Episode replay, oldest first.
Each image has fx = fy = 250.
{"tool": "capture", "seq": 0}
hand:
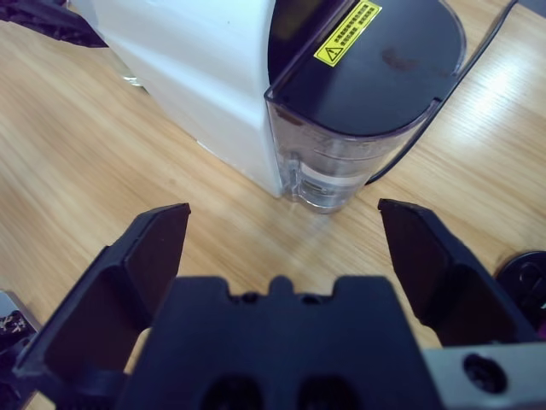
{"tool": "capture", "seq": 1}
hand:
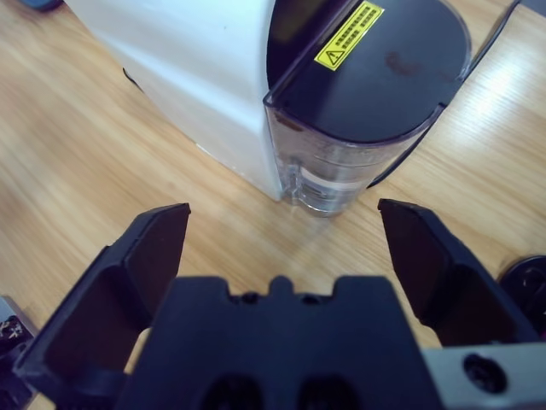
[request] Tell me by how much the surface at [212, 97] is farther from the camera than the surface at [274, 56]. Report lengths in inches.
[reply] 1.1 inches
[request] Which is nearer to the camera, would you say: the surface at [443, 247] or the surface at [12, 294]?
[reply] The surface at [443, 247]
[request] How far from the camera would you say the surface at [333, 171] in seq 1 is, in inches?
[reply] 5.6 inches
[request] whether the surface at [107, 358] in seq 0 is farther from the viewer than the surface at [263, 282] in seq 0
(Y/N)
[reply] N
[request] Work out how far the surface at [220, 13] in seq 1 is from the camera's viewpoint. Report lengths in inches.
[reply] 3.8 inches
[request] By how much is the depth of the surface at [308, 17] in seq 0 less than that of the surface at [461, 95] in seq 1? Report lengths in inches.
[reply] 6.5 inches
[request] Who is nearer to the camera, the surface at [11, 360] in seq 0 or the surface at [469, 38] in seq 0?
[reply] The surface at [11, 360] in seq 0
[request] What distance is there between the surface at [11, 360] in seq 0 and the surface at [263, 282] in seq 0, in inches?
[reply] 10.6 inches
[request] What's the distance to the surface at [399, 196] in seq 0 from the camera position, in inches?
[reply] 10.9 inches
